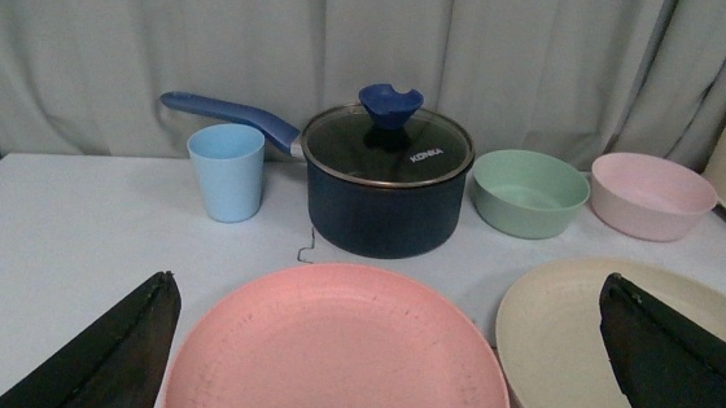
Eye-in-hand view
[request] Which side edge of the frame is the blue cup closest to: right or left?
[reply] left
[request] If someone slid the blue cup farther out on the gripper's same side, would it move left or right as seen by the camera?
[reply] left
